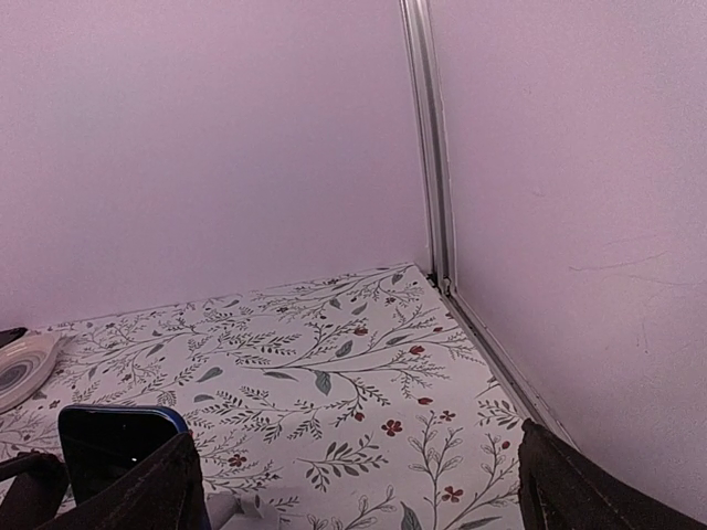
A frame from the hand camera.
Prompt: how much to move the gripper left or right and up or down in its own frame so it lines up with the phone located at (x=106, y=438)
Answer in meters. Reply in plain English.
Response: To line the gripper up with the phone located at (x=106, y=438) in its own frame, it should move 0.105m left and 0.031m down.

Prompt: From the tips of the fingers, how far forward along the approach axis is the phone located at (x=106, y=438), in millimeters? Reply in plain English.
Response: Moving straight along its axis, the tool tip reaches the level of the phone located at (x=106, y=438) after 17mm.

